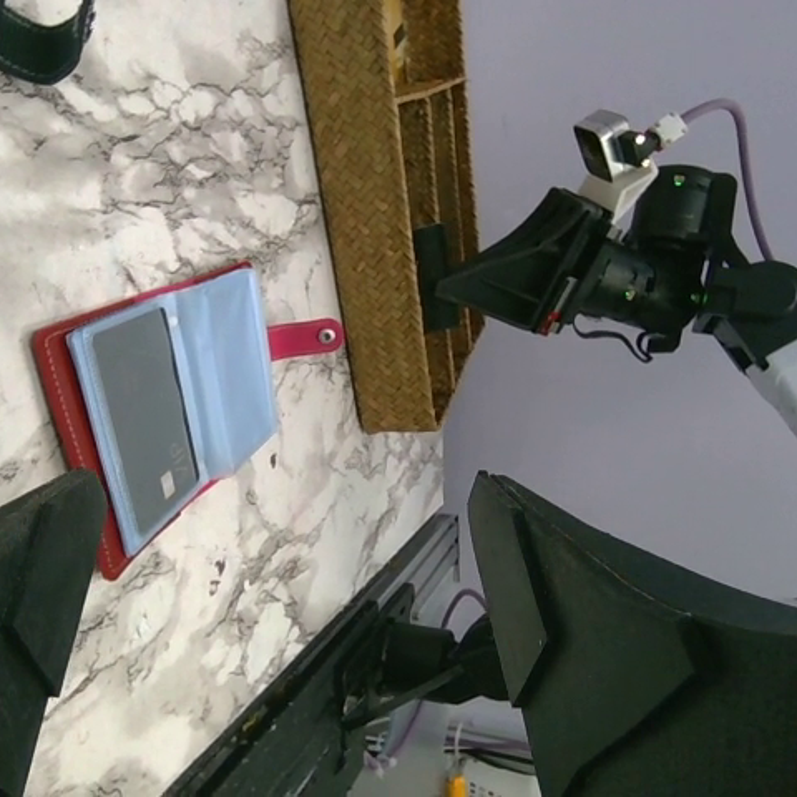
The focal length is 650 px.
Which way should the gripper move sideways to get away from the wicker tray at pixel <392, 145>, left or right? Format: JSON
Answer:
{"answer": "left"}
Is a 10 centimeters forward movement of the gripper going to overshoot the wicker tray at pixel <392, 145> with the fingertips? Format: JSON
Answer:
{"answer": false}
